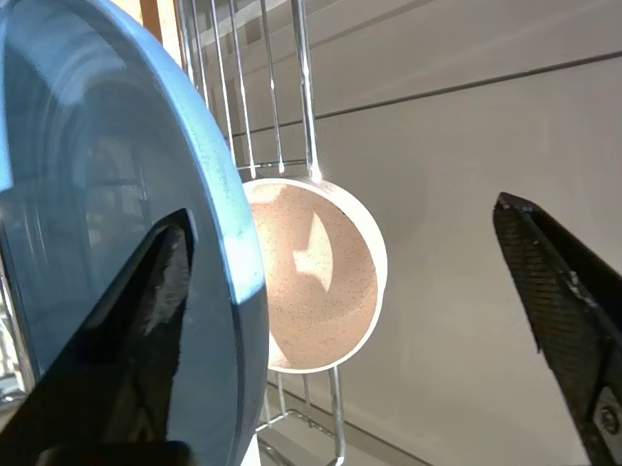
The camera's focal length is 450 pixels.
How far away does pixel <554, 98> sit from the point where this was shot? approx. 10.9 in
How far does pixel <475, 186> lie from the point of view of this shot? approx. 12.8 in
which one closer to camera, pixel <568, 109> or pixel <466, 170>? pixel <568, 109>
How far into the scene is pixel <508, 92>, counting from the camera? approx. 11.7 in
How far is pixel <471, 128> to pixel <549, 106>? approx. 2.1 in
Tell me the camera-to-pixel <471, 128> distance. approx. 12.6 in
